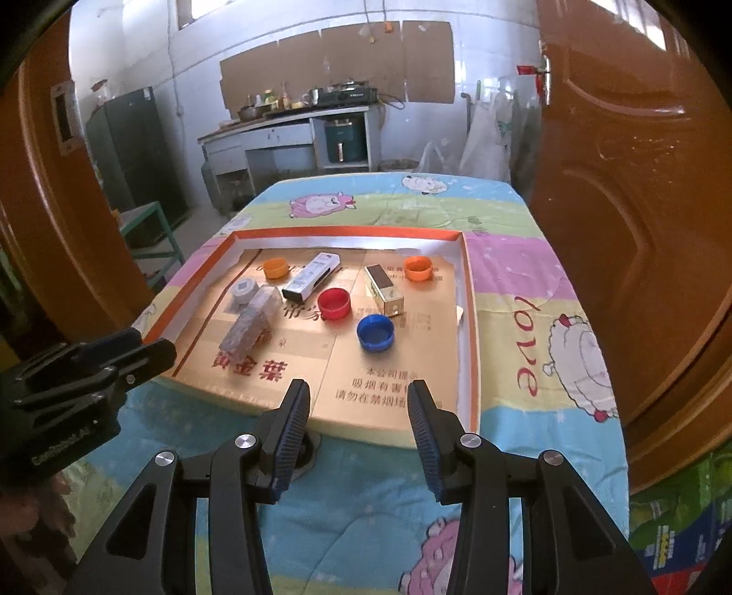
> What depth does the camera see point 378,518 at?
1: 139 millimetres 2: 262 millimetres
1
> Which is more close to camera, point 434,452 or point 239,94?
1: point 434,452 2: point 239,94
1
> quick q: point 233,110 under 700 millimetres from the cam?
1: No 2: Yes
1
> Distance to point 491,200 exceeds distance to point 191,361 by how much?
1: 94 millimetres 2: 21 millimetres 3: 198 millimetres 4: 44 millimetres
3
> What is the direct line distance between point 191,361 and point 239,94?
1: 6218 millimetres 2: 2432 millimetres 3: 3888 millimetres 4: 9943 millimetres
2
